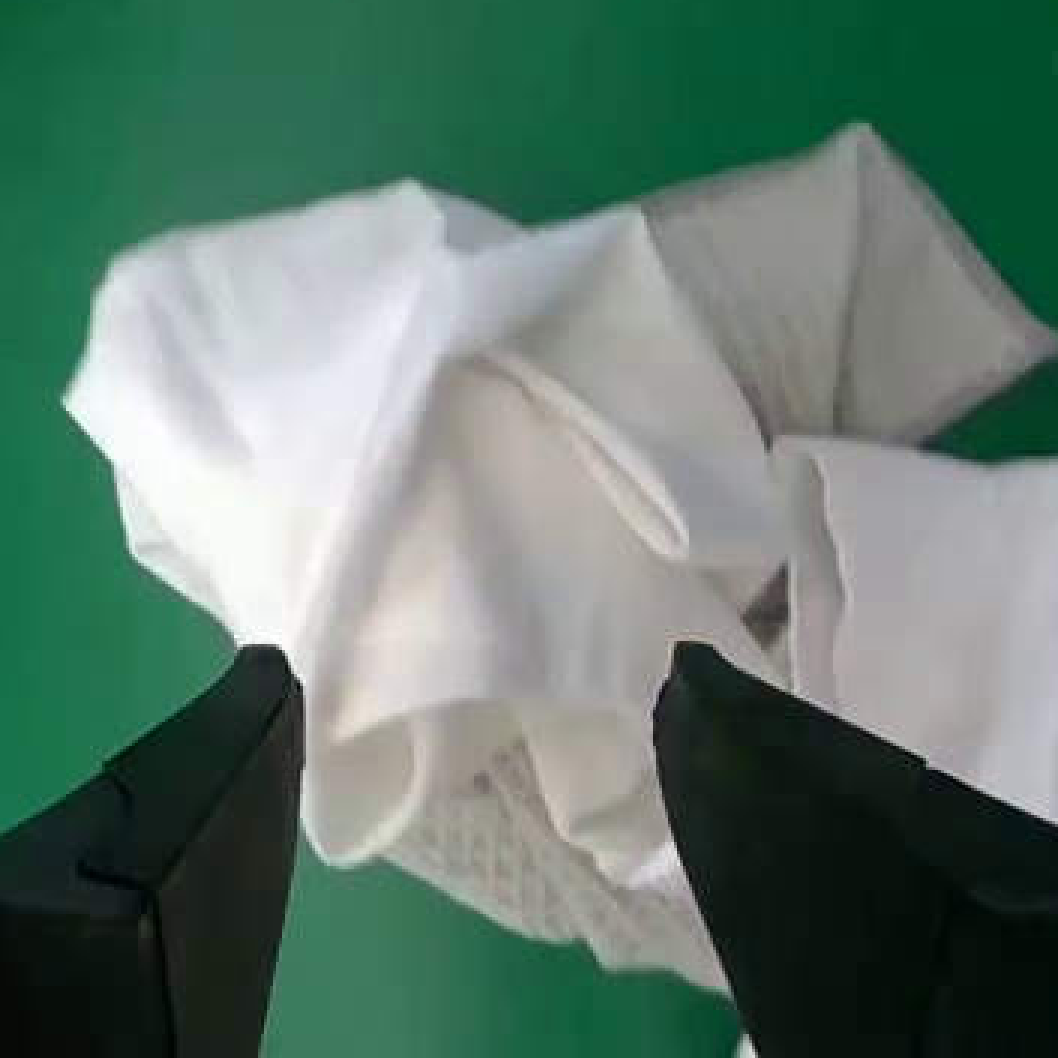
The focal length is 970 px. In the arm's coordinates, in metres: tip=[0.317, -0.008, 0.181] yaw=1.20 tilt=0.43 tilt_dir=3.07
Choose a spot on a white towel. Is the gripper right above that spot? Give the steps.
White towel: pixel (469, 520)
Where the gripper would land: (496, 648)
Gap right in the image ≈ -0.006 m
Gap up in the image ≈ 0.026 m
Image right, in the arm's axes = (cos(yaw), sin(yaw)) = (cos(1.20), sin(1.20)) = (0.362, 0.932)
Image up, in the arm's axes = (-sin(yaw), cos(yaw)) = (-0.932, 0.362)
Move = gap right × image right + gap up × image up = -0.006 × (0.362, 0.932) + 0.026 × (-0.932, 0.362) = (-0.026, 0.004) m
Goal = tip + move = (0.317, -0.008) + (-0.026, 0.004) = (0.291, -0.004) m
Length of the move = √((-0.026)² + 0.004²) = 0.026 m
Lined up (within 0.02 m)? 0.026 ≥ 0.02, so no
